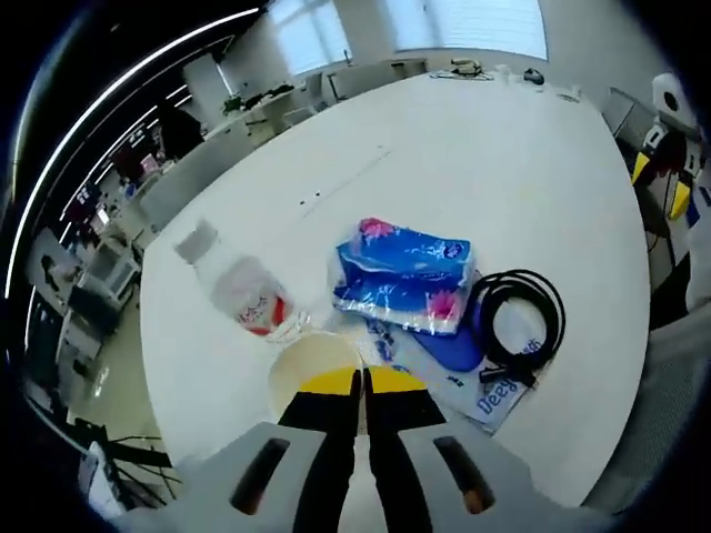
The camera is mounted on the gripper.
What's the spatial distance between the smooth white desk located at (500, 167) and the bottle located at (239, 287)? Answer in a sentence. The 3D distance between the smooth white desk located at (500, 167) and the bottle located at (239, 287) comes to 44.9 cm.
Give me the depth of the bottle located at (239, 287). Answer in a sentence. Seen from the camera, the bottle located at (239, 287) lies at a depth of 15.6 cm.
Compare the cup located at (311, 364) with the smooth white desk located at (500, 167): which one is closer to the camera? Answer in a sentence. Comparing the cup located at (311, 364) with the smooth white desk located at (500, 167), the nearer to the camera is the cup.
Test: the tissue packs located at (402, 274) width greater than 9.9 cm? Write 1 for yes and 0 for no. 1
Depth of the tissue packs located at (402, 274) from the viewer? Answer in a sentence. The depth of the tissue packs located at (402, 274) is 22.1 cm.
